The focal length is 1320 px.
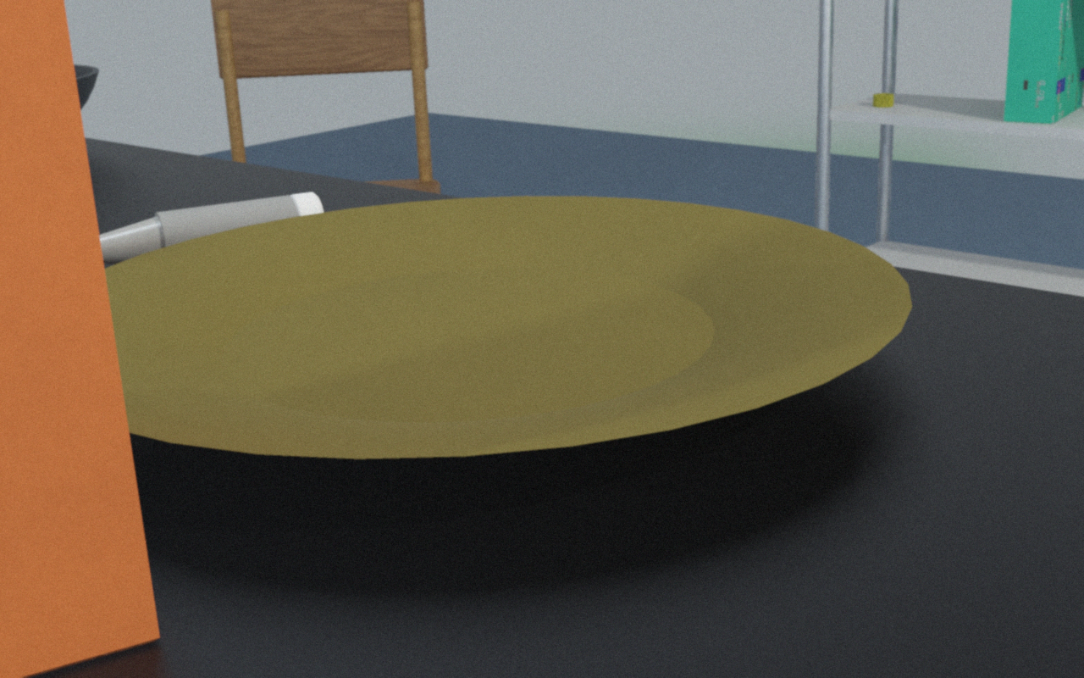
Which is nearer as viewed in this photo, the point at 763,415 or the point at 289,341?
the point at 763,415

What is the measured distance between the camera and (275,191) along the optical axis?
52.8 centimetres

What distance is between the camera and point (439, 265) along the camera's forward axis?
0.388 m

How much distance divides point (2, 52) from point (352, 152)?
572.9cm

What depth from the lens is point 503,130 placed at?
619.2 cm

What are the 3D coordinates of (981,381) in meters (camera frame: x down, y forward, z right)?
(0.009, 0.292, 0.097)

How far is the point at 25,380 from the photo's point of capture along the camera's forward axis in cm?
18.2

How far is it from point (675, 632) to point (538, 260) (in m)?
0.202

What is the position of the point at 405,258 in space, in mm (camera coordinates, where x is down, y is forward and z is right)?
(-24, 389, -40)

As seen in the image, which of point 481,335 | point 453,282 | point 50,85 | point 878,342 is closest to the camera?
point 50,85

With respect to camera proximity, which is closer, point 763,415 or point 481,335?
point 763,415

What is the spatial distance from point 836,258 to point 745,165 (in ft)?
16.009

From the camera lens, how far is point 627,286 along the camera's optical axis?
362 millimetres

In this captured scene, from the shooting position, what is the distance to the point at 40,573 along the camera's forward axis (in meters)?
0.189

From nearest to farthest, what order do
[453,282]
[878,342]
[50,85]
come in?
[50,85]
[878,342]
[453,282]

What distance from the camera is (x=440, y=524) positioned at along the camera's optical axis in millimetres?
236

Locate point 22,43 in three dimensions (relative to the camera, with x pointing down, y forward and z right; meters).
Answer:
(-0.038, 0.171, -0.067)

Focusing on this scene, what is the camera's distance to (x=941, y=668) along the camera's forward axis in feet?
0.609

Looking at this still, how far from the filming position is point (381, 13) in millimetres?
2638

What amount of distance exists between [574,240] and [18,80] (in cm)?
23.4

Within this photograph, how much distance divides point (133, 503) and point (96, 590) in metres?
0.014

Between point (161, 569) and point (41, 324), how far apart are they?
0.060 m

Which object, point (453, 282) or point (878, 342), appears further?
point (453, 282)
